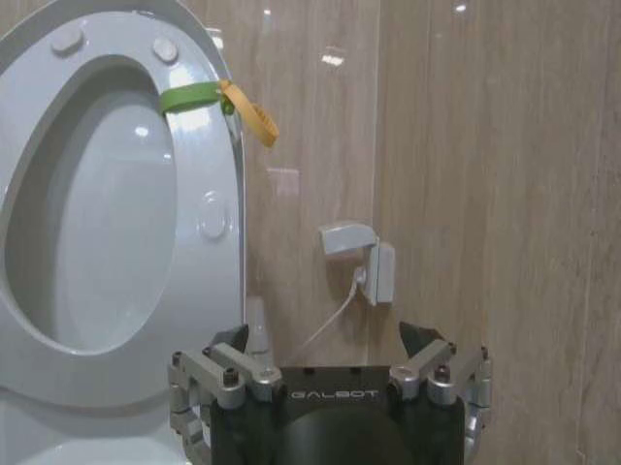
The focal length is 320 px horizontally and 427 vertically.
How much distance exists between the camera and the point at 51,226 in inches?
16.77

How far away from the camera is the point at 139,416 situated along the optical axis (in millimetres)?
373

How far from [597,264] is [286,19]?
2.364 ft

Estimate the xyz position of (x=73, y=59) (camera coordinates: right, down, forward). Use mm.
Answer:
(-339, -187, 435)

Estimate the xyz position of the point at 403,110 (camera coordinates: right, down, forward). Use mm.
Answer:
(199, -219, 726)

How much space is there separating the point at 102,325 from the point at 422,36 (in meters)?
0.684

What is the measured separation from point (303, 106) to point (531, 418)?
0.636 m

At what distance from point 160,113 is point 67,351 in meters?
0.271

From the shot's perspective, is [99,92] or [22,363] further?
[99,92]

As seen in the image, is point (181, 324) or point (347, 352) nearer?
point (181, 324)

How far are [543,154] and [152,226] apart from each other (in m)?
0.503

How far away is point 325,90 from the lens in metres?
0.780

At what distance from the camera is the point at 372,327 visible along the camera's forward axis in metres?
0.771

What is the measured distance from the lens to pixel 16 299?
0.382 m

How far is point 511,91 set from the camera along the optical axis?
0.397 meters

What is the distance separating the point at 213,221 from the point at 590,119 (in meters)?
0.401

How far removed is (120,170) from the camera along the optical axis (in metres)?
0.459

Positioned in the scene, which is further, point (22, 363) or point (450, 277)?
point (450, 277)

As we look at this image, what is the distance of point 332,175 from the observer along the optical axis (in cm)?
77.6

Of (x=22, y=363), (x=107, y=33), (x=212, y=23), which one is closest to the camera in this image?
(x=22, y=363)

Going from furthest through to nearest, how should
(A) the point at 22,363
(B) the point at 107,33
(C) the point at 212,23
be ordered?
(C) the point at 212,23
(B) the point at 107,33
(A) the point at 22,363

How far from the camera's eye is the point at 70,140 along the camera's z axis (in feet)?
1.443

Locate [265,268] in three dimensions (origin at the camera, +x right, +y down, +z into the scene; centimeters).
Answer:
(-12.1, 5.5, 75.2)
